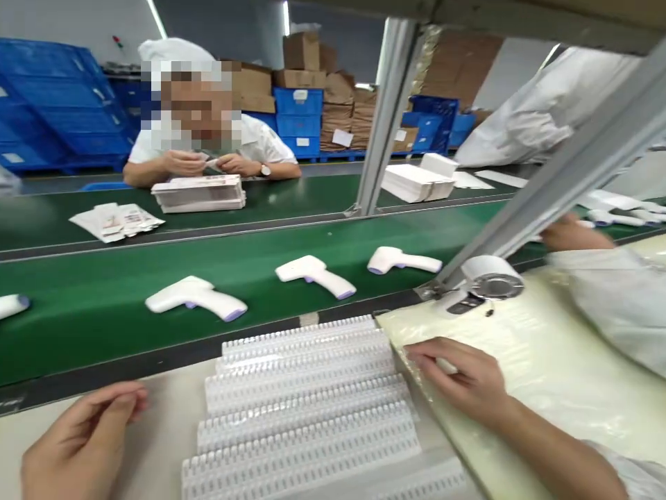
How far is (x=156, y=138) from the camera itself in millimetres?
783

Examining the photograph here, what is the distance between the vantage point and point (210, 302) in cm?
34.8

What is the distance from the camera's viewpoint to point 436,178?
703 mm

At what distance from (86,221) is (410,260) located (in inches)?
29.60

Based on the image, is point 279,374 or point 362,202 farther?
point 362,202

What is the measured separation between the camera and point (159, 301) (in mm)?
345

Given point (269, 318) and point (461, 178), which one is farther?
point (461, 178)

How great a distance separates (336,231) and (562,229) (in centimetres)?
44.2

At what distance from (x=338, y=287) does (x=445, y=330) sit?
0.187m

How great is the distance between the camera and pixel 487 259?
0.919ft

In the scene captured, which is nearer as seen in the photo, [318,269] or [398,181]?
[318,269]

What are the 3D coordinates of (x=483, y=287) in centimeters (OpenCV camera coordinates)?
(17.9, 5.8, 26.0)

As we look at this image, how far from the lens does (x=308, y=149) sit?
2615 mm

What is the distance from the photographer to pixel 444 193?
0.723m

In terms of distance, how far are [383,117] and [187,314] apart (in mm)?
573

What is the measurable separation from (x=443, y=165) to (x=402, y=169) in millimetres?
159

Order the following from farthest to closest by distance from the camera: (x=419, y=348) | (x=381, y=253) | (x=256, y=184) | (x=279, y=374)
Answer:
(x=256, y=184)
(x=381, y=253)
(x=279, y=374)
(x=419, y=348)

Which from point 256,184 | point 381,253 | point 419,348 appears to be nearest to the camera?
point 419,348

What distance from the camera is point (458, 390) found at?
0.220m

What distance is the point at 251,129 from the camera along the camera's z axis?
28.45 inches

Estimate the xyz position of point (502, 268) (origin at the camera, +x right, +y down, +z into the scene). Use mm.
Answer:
(206, 30, 265)

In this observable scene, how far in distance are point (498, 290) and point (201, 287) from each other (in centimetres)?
43.2

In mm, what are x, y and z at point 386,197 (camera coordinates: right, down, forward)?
(189, -245, 754)
